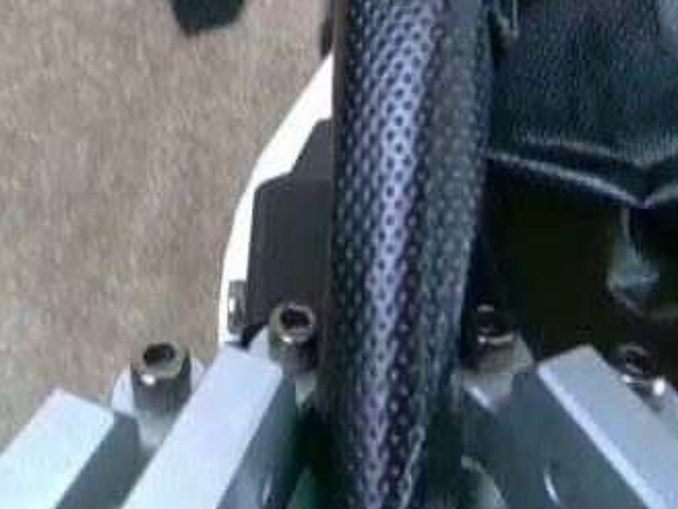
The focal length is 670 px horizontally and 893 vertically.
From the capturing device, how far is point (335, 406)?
0.091 m

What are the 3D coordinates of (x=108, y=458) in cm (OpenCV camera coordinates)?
(-2.8, 1.8, 8.0)

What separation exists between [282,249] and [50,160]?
0.319m

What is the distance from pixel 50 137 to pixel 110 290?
0.257 feet

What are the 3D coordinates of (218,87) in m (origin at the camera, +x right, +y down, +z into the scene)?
(-0.083, -0.085, 0.446)

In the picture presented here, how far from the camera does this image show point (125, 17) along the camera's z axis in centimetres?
41.6

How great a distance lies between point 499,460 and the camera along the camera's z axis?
0.095m

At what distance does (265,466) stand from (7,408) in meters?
0.348

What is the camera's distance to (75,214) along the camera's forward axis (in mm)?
395

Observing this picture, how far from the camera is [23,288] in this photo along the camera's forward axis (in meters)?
0.379

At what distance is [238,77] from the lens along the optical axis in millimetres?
455

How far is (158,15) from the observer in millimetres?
427

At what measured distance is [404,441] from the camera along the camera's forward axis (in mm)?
89

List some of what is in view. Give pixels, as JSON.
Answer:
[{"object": "trash bin", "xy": [290, 150]}, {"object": "black film", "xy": [406, 263]}]
